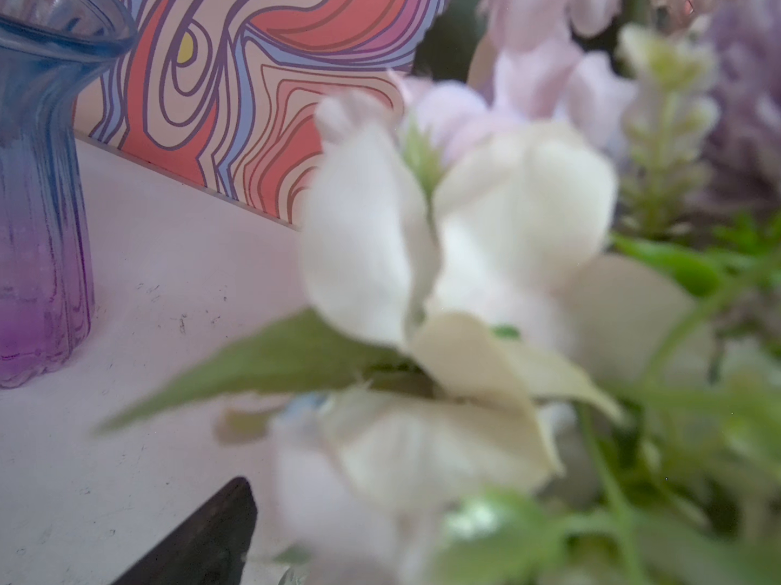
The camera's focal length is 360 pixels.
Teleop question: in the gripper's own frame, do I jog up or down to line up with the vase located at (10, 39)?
Shift up.

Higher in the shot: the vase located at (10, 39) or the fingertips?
The vase located at (10, 39) is higher in the shot.

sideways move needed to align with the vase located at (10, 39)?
Roughly 14.5 cm to the left.

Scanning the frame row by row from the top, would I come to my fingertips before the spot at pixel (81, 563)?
Yes.

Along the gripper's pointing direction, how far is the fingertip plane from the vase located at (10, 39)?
The vase located at (10, 39) is 8.8 cm ahead.

